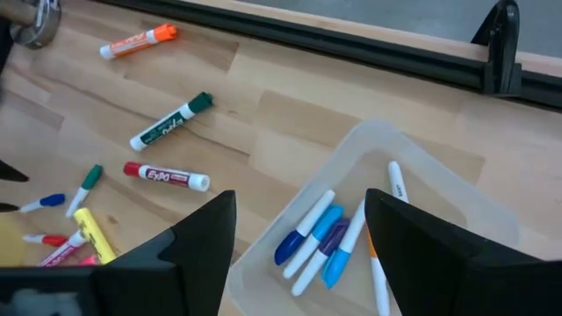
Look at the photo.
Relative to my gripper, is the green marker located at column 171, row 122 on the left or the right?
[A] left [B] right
A
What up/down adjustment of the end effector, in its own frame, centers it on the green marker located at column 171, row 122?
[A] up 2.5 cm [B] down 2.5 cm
B
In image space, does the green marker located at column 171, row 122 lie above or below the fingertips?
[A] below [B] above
B
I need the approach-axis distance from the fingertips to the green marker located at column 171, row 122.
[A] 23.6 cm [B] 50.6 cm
A
